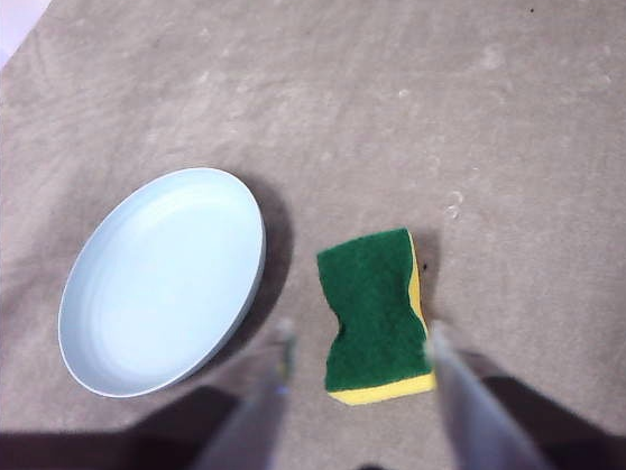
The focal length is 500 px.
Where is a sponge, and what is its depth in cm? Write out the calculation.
Location: (378, 363)
Edge pixels: (357, 238), (382, 399)
Size in the image = sqrt((382 - 357)^2 + (399 - 238)^2) = 163 px
Actual size: about 10.2 cm
Distance = focal length * actual size / size in the image = 500 * 10.2 / 163 = 31.3 cm
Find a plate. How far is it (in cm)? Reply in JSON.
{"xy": [160, 286], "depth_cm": 42.7}
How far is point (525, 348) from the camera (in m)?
0.30
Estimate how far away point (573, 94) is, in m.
0.36
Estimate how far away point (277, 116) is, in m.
0.48
